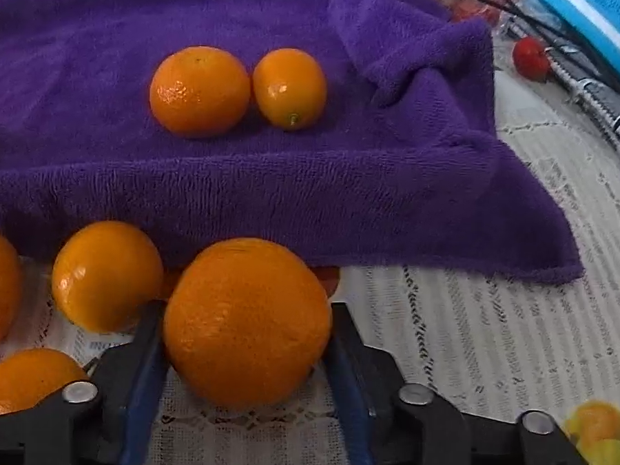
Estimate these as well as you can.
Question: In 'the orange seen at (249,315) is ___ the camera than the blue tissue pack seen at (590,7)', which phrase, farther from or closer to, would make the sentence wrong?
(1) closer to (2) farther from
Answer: 2

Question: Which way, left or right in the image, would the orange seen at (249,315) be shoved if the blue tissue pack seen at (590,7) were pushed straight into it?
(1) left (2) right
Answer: 1

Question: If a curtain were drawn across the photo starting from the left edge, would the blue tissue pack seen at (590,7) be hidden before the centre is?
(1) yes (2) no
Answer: 2

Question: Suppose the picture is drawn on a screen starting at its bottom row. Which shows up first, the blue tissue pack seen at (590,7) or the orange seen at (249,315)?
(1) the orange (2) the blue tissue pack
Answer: 1

